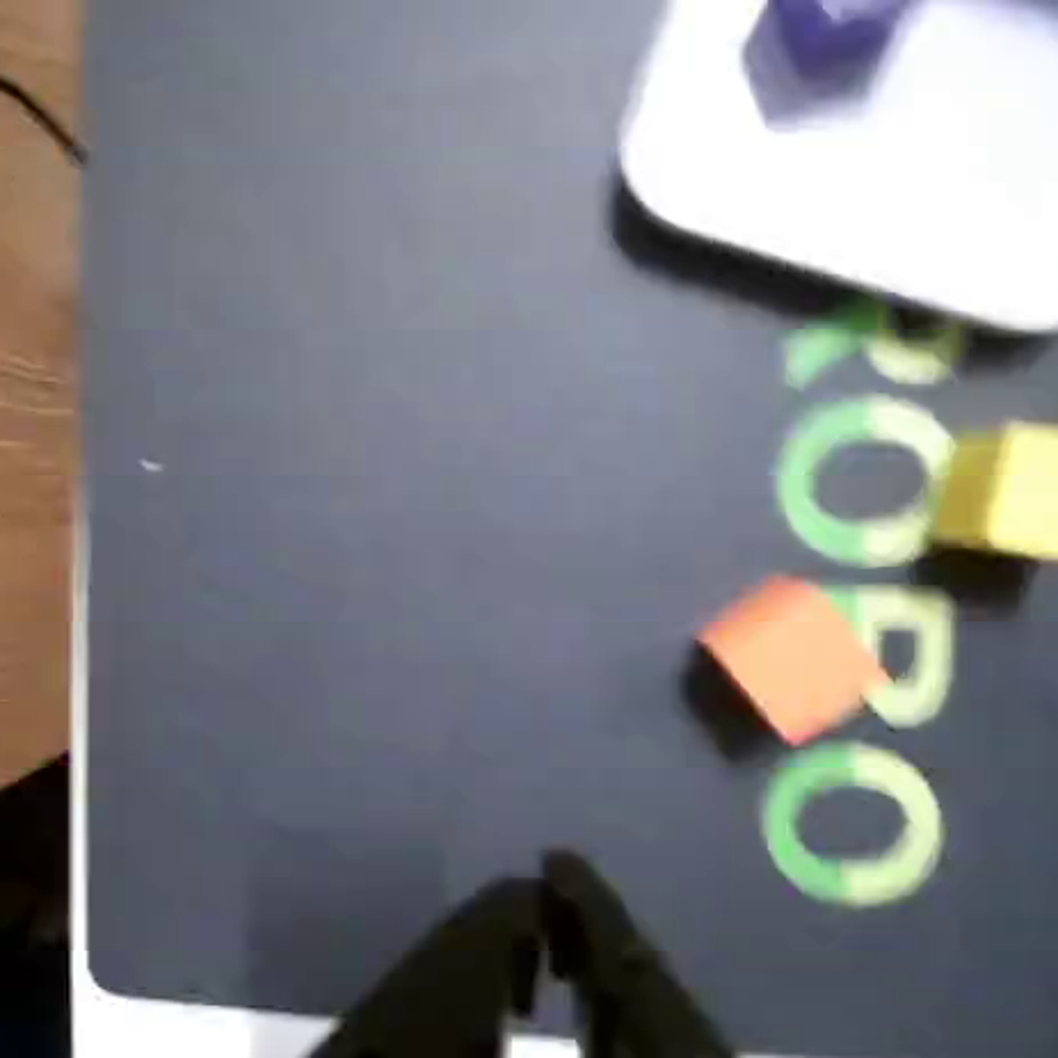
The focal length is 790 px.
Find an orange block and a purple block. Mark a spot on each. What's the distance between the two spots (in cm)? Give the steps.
Orange block: pixel (782, 640), depth ≈ 17.3 cm
Purple block: pixel (828, 35), depth ≈ 16.4 cm
Difference across the image ≈ 12.6 cm
Depth difference = 17.3 - 16.4 = 0.9 cm
Distance = √(difference across the image² + depth difference²) = √(12.6² + 0.9²) = 12.6 cm
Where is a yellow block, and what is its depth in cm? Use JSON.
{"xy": [1029, 490], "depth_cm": 16.0}
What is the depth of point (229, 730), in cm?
21.3
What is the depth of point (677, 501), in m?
0.201
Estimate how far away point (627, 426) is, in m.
0.200
